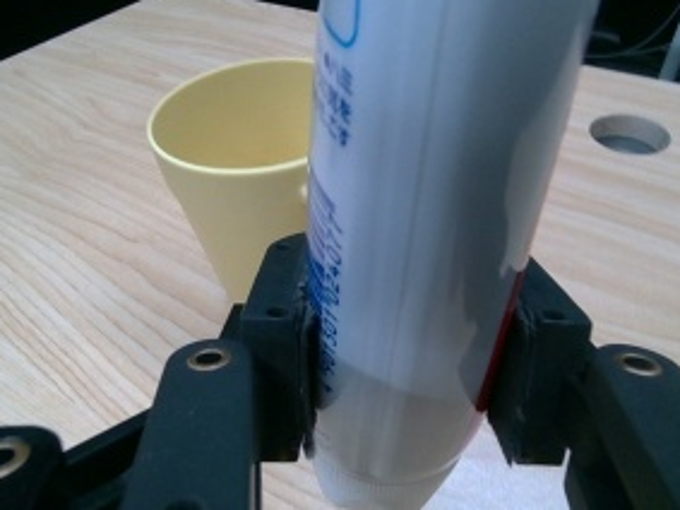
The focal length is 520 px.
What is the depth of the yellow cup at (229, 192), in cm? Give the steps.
Actual span ≈ 10.0 cm
Edge pixels: (229, 68), (229, 294)
Span in pixels = 294 - 68 = 226 px
Depth = focal length × actual span / span in pixels = 520 × 10.0 / 226 = 23.0 cm
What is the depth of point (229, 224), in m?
0.19
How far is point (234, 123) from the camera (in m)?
0.24
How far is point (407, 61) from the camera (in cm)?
5.2
